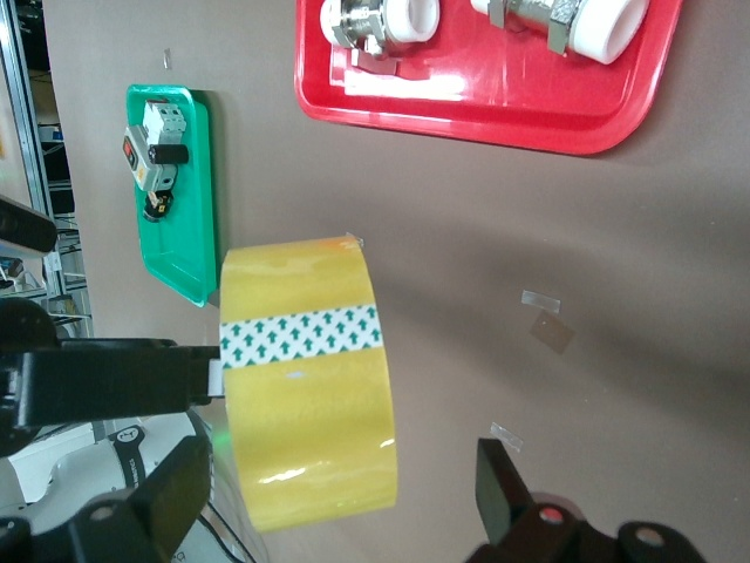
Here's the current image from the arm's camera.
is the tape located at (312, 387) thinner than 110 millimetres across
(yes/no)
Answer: Yes
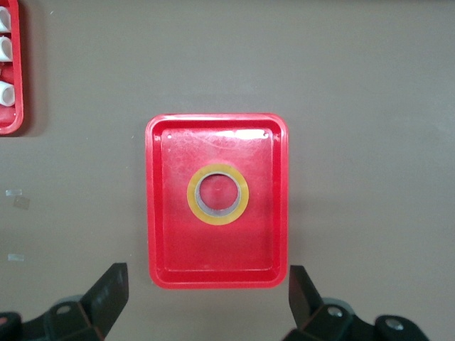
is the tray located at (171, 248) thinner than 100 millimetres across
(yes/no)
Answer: No
